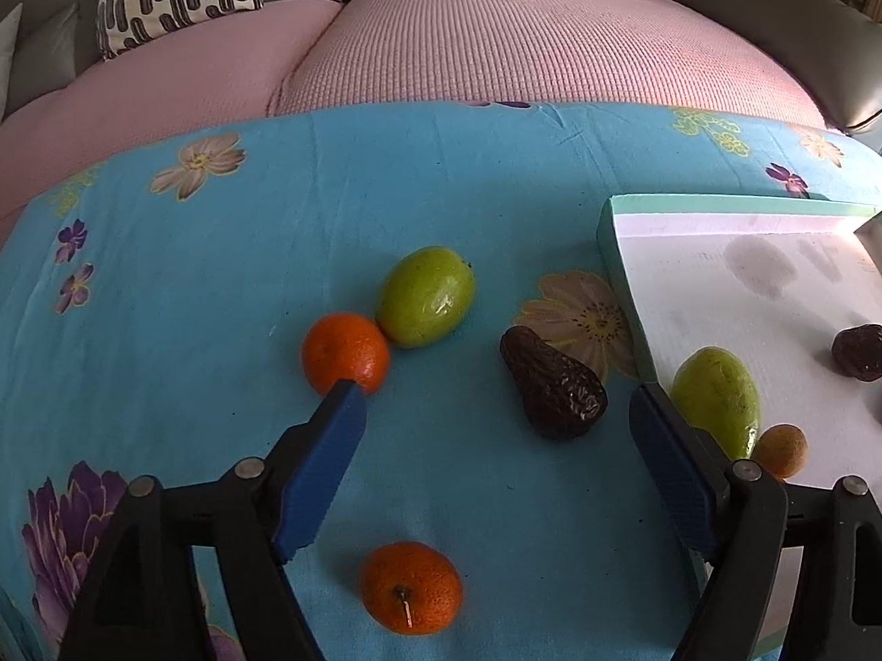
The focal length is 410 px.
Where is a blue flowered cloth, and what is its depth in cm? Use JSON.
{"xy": [151, 297], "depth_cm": 18.7}
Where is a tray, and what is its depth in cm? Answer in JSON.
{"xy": [762, 279], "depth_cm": 22.2}
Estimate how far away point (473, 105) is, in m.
0.319
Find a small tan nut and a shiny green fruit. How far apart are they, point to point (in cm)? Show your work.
Small tan nut: pixel (781, 449), depth ~ 13.7 cm
Shiny green fruit: pixel (428, 291), depth ~ 17.4 cm
Gap in the image plane ~ 16.8 cm
Depth gap = 17.4 - 13.7 = 3.7 cm
Straight-line distance = sqrt(gap in the image plane**2 + depth gap**2) = sqrt(16.8**2 + 3.7**2) = 17.2 cm
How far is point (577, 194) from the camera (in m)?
0.258
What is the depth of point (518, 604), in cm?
11.9
